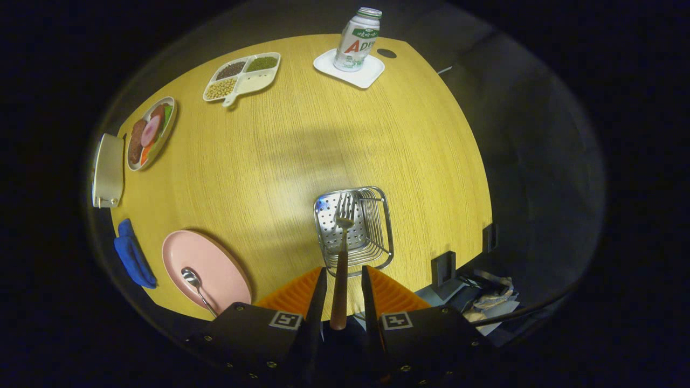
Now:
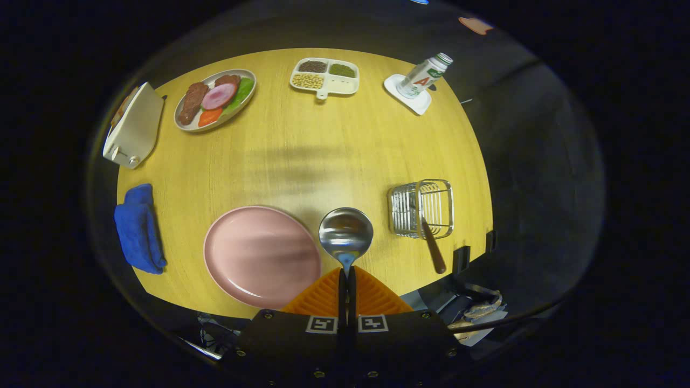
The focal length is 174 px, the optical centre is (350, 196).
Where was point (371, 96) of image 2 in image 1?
[295, 82]
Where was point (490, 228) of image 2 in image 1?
[489, 221]
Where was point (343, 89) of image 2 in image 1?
[258, 85]
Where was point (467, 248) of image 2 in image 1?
[451, 254]
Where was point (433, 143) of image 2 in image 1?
[386, 121]
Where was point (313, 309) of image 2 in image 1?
on the gripper
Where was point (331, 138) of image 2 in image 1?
[241, 147]
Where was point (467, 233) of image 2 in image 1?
[451, 235]
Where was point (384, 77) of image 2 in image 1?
[317, 54]
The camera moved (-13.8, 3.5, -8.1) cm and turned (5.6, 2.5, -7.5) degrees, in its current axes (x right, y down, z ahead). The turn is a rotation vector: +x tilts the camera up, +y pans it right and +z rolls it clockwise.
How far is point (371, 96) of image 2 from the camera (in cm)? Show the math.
In image 1: (295, 82)
Lens distortion: too large to triangulate
Depth ≈ 35.1 cm
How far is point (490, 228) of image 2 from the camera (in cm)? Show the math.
In image 1: (489, 221)
Lens distortion: too large to triangulate
Depth ≈ 45.0 cm
